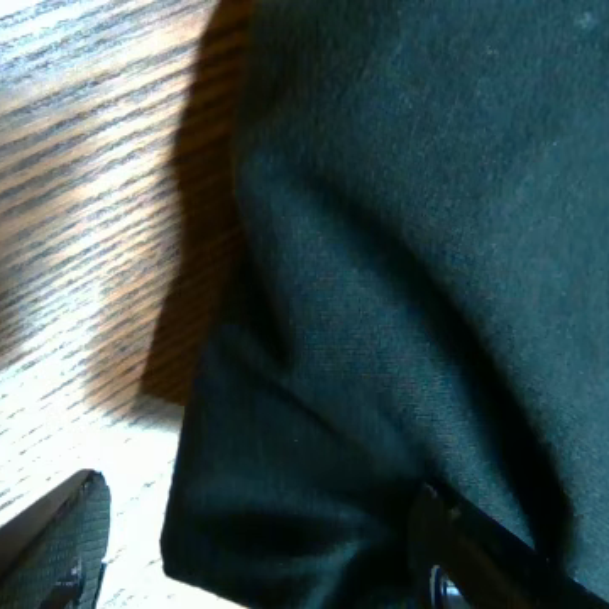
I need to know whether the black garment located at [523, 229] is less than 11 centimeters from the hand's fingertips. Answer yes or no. Yes.
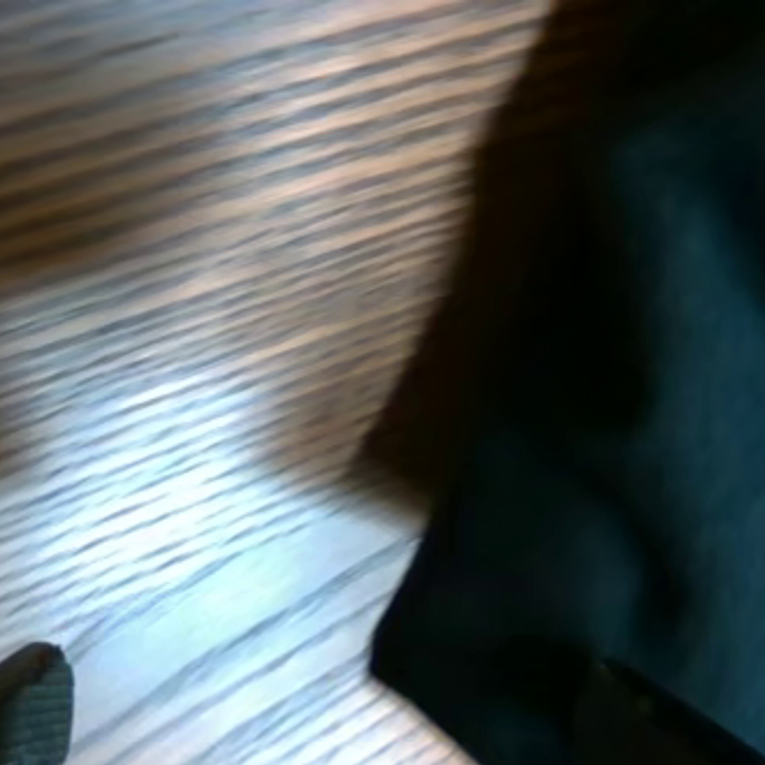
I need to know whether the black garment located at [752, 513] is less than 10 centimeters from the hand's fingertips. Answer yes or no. Yes.
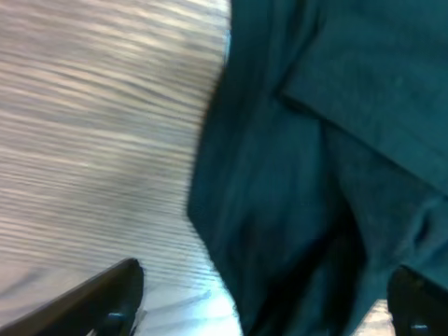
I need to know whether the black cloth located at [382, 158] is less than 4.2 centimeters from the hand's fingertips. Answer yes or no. No.
